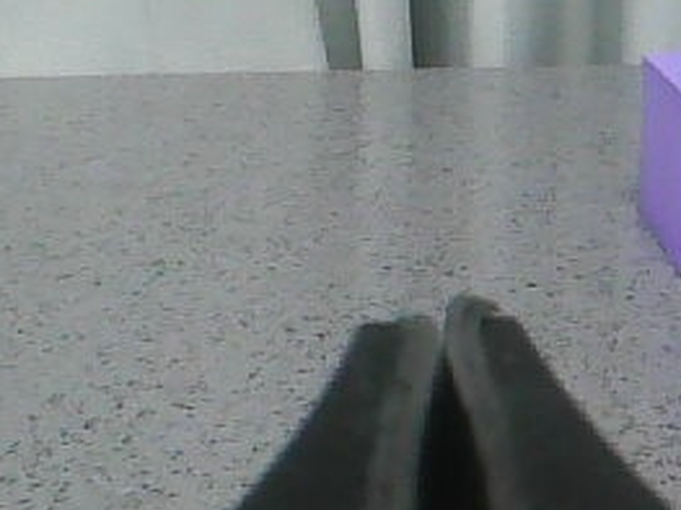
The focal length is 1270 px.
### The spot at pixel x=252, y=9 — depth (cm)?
It's roughly 65.6 cm from the lens.

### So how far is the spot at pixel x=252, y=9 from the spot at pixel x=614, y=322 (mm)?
About 339 mm.

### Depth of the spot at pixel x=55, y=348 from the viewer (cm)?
Roughly 38.3 cm from the viewpoint.

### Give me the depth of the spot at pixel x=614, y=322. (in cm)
The spot at pixel x=614, y=322 sits about 38.0 cm away.

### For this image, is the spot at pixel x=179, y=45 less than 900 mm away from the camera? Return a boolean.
True

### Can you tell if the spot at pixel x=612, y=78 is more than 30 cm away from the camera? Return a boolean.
True

